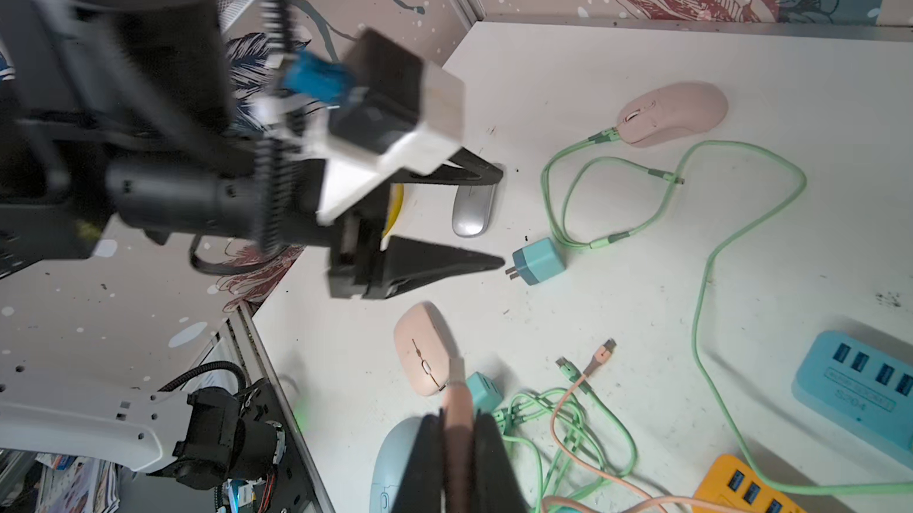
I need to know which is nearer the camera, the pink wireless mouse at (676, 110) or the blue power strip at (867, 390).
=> the blue power strip
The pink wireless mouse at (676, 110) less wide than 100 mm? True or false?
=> true
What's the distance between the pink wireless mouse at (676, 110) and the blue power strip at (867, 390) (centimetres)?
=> 27.5 cm
